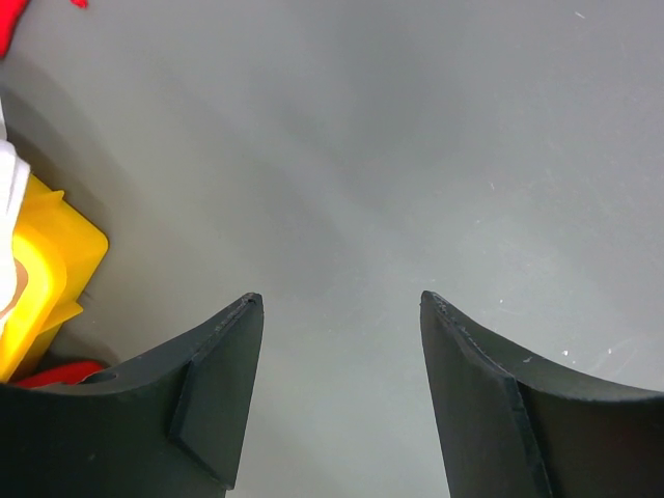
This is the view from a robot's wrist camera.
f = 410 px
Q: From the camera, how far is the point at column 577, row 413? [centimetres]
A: approx. 4.9 cm
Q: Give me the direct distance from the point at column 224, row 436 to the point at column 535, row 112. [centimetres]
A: approx. 18.4 cm
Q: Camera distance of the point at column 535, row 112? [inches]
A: approx. 7.3 in
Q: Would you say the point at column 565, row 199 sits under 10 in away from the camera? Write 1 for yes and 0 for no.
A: 1
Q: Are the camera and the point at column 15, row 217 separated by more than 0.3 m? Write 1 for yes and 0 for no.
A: 0
